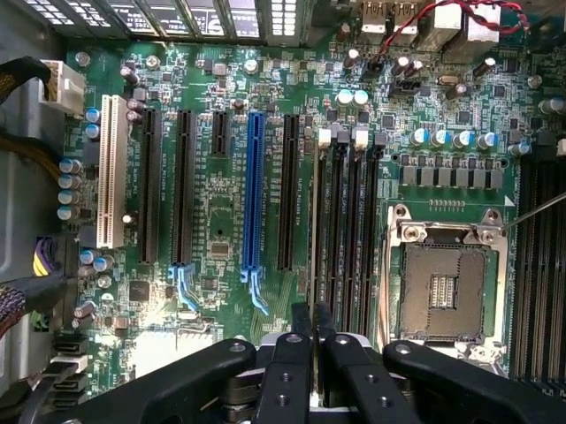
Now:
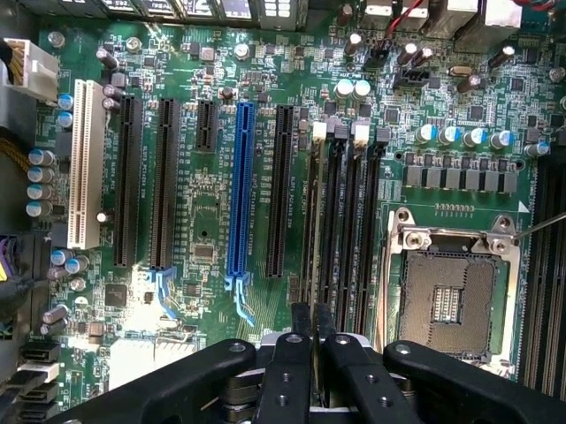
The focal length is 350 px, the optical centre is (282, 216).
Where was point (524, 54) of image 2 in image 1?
[505, 64]
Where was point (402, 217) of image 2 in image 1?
[400, 213]
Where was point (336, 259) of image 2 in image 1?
[341, 252]
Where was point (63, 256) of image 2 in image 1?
[91, 256]
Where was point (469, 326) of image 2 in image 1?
[463, 311]
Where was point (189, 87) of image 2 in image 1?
[204, 99]
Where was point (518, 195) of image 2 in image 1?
[504, 190]
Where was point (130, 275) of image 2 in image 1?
[152, 272]
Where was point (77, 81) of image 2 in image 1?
[104, 96]
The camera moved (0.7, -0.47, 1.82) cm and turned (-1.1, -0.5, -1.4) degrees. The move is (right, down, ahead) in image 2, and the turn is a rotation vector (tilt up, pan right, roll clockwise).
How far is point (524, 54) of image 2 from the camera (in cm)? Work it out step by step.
Match in image 1: (505, 64)
Lens distortion: small
Corrected for the turn = (505, 64) rotated by (1.1, 0.5, 1.4) degrees = (515, 61)
Disparity in x = 515 - 524 = -9 px, too small to triangulate
Estimated depth ≈ 18.4 cm
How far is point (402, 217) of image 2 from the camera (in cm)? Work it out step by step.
Match in image 1: (400, 213)
Lens distortion: small
Corrected for the turn = (400, 213) rotated by (1.1, 0.5, 1.4) degrees = (404, 209)
Disparity in y = 209 - 217 = -8 px, too small to triangulate
Estimated depth ≈ 18.8 cm
